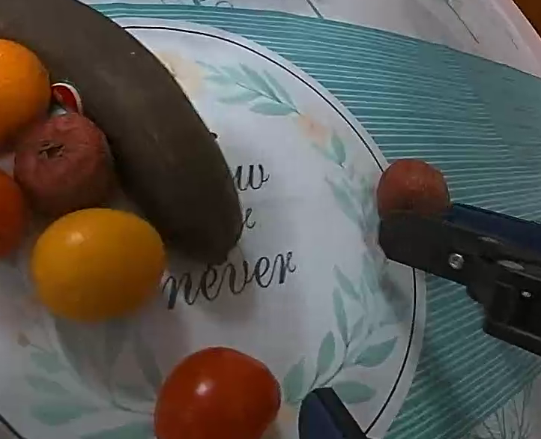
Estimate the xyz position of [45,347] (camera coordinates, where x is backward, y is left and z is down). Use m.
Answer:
(-0.116, 0.063, 0.036)

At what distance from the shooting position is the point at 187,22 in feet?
0.664

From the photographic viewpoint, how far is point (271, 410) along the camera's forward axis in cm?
12.0

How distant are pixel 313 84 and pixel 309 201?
0.070 metres

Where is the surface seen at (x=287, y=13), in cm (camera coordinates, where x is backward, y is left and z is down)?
(-24.2, -1.5, -11.5)

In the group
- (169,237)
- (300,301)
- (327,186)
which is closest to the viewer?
(169,237)

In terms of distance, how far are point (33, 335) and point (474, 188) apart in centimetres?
24.2

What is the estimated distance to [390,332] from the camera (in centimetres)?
17.9

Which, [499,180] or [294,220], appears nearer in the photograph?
[294,220]

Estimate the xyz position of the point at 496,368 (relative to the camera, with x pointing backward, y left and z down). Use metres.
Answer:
(-0.206, -0.119, 0.068)

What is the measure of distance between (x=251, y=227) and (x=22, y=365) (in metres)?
0.091

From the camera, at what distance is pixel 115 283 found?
4.35 inches

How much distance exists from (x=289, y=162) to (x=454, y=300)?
10.2cm

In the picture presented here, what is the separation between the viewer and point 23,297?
119 millimetres

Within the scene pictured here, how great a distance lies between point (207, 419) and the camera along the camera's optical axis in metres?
0.106

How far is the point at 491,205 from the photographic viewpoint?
0.848 ft

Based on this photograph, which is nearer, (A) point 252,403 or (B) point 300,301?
(A) point 252,403

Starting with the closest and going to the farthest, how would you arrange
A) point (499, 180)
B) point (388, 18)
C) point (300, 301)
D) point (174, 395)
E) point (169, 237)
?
point (174, 395) → point (169, 237) → point (300, 301) → point (499, 180) → point (388, 18)

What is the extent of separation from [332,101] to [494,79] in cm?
22.2

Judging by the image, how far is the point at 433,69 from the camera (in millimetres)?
296

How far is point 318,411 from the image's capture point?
0.338ft

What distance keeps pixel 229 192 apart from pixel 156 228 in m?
0.025

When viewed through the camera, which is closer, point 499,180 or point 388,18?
point 499,180
